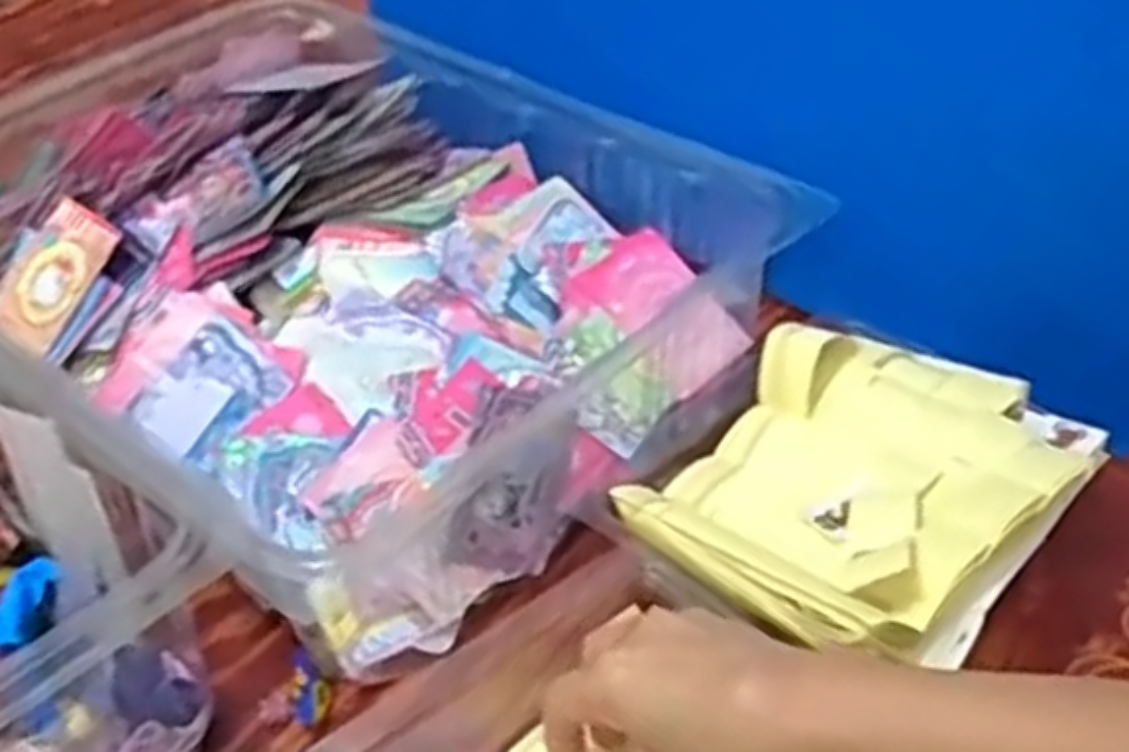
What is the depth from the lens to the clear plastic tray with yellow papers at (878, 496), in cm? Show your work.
Edges: (762, 343), (1042, 542)
Actual size parallel to the image plane ≈ 16.6 cm
Apparent size = sqrt((1042 - 762)^2 + (542 - 343)^2) = 344 px
Focal length ≈ 1250 px
Depth = focal length * actual size / apparent size = 1250 * 16.6 / 344 = 60.3 cm
